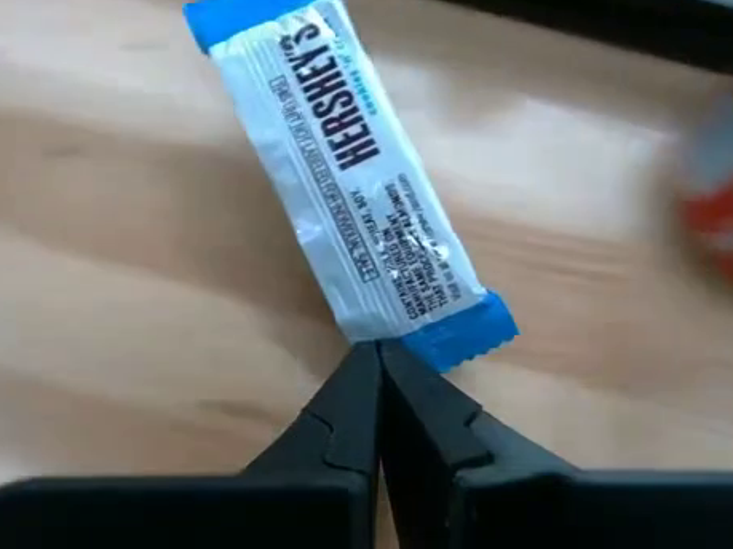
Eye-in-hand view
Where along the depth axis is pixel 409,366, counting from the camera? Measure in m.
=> 0.093 meters.
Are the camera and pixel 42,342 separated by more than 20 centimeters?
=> No.
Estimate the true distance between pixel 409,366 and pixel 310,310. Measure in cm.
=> 2.9 centimeters.
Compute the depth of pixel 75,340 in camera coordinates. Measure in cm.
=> 10.3 centimeters.
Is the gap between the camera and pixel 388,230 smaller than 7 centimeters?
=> No.
